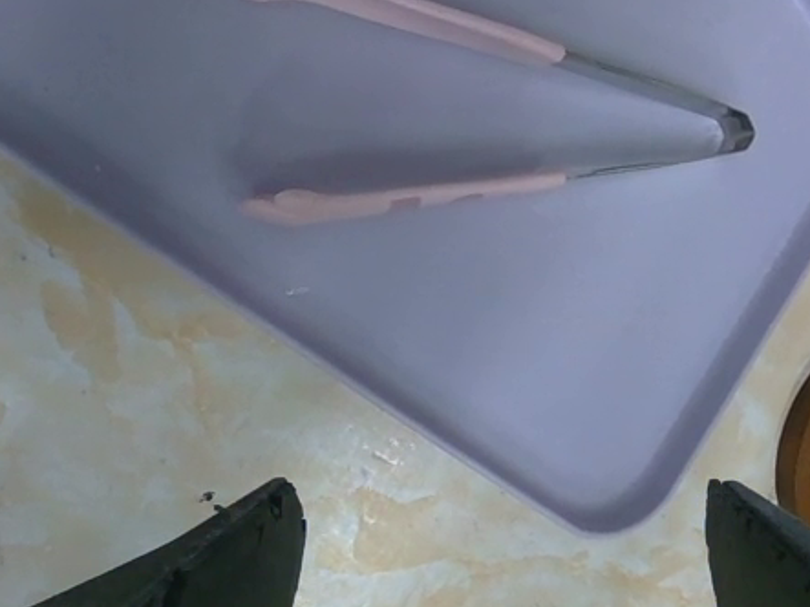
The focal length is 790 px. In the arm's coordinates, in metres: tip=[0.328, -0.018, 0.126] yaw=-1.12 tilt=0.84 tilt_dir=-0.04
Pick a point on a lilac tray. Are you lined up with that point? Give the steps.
Lilac tray: at (551, 320)
Going straight down, the gripper lands at: (336, 410)
Error right in the image ≈ 0.076 m
Error up in the image ≈ 0.026 m
Image right, in the arm's axes = (cos(yaw), sin(yaw)) = (cos(-1.12), sin(-1.12)) = (0.436, -0.900)
Image up, in the arm's axes = (-sin(yaw), cos(yaw)) = (0.900, 0.436)
Move = error right × image right + error up × image up = 0.076 × (0.436, -0.900) + 0.026 × (0.900, 0.436) = (0.057, -0.057) m
New position = tip + move = (0.328, -0.018) + (0.057, -0.057) = (0.385, -0.075) m
Distance to move = √(0.057² + (-0.057)²) = 0.081 m
Lined up (within 0.02 m)? 0.081 ≥ 0.02, so no
